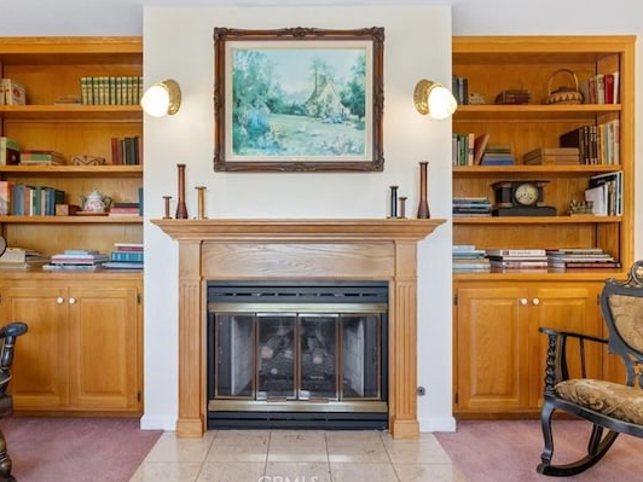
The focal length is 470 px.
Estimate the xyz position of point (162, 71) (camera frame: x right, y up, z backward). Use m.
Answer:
(-0.93, 0.99, -2.66)

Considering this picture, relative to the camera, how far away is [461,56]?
3192 millimetres

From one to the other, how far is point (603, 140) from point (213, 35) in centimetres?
256

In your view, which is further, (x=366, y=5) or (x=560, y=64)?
(x=560, y=64)

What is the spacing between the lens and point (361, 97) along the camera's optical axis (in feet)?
8.86

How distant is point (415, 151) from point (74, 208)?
2330 mm

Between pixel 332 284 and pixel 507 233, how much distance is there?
4.90 feet

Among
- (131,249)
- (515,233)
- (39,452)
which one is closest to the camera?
(39,452)

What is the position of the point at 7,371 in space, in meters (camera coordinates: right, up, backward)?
(-1.38, -0.58, -1.99)

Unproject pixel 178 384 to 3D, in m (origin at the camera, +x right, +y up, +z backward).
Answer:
(-0.83, -0.83, -2.65)

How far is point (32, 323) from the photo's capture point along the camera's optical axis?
2.72 metres

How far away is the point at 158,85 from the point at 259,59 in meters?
0.59

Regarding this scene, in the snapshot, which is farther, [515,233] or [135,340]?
[515,233]

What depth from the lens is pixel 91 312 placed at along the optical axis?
2733 mm

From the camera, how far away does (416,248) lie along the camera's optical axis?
103 inches

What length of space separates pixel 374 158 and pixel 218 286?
1.16 metres

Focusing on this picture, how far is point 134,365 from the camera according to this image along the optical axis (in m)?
2.76

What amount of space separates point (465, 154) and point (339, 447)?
1.94 metres

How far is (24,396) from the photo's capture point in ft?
9.01

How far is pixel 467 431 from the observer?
2752 millimetres

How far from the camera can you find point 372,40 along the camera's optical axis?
2688 millimetres

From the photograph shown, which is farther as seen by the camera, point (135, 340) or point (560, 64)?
point (560, 64)

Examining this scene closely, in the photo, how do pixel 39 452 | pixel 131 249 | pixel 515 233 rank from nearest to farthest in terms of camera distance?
pixel 39 452
pixel 131 249
pixel 515 233
